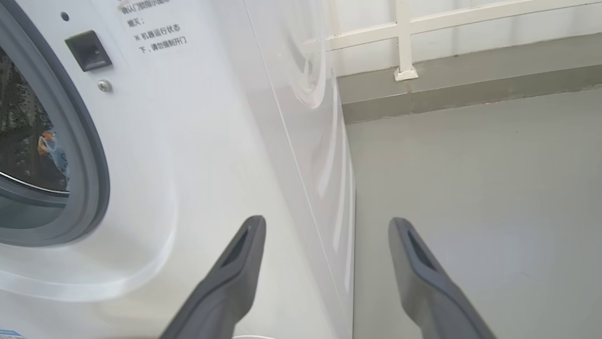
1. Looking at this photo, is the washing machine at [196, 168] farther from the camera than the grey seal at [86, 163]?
no
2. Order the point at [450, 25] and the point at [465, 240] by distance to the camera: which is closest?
the point at [465, 240]
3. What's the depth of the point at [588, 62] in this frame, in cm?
roughly 65.8 centimeters
